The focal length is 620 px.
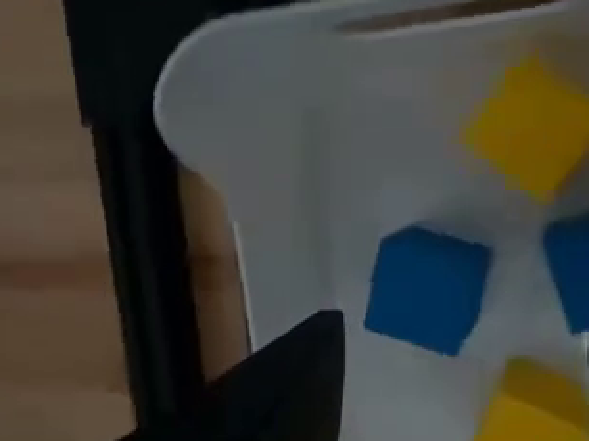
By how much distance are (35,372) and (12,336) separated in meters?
0.020

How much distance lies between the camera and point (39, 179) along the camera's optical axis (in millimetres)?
291

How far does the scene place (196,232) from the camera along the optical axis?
0.847 feet

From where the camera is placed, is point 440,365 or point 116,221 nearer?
point 440,365

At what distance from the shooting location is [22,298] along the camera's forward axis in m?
0.307

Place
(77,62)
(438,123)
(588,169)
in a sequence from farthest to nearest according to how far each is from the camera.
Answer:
(77,62) → (438,123) → (588,169)

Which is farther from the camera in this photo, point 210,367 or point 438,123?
point 210,367

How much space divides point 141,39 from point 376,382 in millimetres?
149

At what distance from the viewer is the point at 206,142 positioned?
0.173m

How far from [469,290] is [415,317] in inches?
0.75

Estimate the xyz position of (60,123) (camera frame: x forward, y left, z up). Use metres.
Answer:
(0.281, 0.095, 0.040)

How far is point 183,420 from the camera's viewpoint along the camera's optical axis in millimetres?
69

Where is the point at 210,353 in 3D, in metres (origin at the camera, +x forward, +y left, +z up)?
(0.264, 0.033, -0.055)

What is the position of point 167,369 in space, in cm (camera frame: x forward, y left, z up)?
(25.2, 4.7, -5.7)

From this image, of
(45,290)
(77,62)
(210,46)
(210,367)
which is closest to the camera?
(210,46)

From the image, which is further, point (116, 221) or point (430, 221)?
point (116, 221)

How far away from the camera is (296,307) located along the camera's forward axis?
0.232m

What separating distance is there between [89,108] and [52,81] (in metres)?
0.047

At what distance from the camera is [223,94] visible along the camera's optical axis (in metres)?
0.172

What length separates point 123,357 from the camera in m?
0.284

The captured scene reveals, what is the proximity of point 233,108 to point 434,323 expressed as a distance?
87mm

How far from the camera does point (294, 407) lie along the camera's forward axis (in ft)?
0.256

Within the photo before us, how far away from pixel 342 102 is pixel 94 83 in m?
0.089
